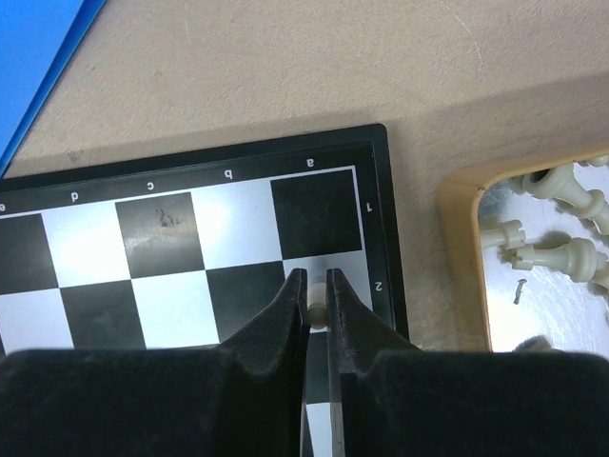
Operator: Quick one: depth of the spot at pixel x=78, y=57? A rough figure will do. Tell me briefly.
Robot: 0.18 m from the camera.
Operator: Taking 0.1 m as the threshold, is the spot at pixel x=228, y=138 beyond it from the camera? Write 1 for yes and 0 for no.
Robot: 1
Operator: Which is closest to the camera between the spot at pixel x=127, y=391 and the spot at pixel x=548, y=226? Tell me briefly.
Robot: The spot at pixel x=127, y=391, by the look of it.
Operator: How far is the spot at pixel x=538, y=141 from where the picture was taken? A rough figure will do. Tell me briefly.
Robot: Roughly 0.16 m.
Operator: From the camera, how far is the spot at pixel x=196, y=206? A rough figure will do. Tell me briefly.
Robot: Roughly 0.16 m.
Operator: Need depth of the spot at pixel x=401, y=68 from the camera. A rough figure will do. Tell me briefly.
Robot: Maybe 0.16 m.
